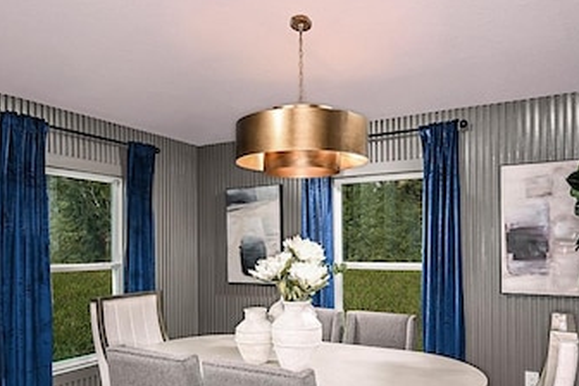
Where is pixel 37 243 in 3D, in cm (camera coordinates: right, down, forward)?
(-177, 36, 370)

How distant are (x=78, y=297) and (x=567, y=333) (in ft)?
12.2

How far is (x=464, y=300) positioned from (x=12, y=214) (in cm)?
328

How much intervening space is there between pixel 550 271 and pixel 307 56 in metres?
2.26

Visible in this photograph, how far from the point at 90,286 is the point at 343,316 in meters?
2.27

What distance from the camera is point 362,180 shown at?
15.3ft

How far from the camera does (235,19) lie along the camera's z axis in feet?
8.45

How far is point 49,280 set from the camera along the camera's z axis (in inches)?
148

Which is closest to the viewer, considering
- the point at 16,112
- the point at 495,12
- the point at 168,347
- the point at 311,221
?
the point at 495,12

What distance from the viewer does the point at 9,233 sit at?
3.55 m

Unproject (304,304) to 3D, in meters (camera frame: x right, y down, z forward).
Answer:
(0.07, 0.56, 2.62)

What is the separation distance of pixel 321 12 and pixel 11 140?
7.80 ft

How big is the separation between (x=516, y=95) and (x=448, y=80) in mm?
662

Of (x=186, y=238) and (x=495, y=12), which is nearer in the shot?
(x=495, y=12)

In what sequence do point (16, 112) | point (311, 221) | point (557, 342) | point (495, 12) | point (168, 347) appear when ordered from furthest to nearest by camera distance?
point (311, 221) → point (16, 112) → point (168, 347) → point (495, 12) → point (557, 342)

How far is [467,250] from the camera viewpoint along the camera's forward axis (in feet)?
13.2

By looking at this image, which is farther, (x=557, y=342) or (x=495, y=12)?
(x=495, y=12)

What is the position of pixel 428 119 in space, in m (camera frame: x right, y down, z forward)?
(1.09, -0.57, 4.29)

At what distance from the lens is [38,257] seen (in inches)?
146

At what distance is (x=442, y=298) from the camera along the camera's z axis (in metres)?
3.97

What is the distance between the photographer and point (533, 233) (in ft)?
12.4

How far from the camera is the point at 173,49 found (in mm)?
2950

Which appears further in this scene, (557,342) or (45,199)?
(45,199)
